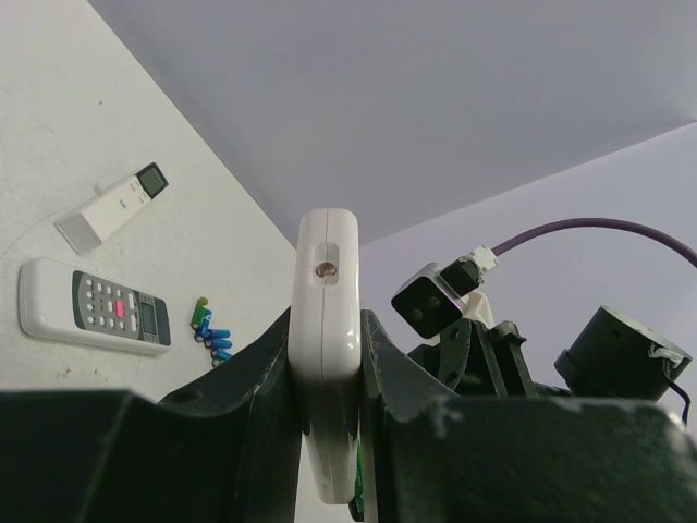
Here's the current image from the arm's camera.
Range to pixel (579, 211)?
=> 91.1 centimeters
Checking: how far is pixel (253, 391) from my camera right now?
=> 7.5 centimeters
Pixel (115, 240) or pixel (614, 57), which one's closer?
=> pixel (115, 240)
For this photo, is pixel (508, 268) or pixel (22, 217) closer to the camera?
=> pixel (22, 217)
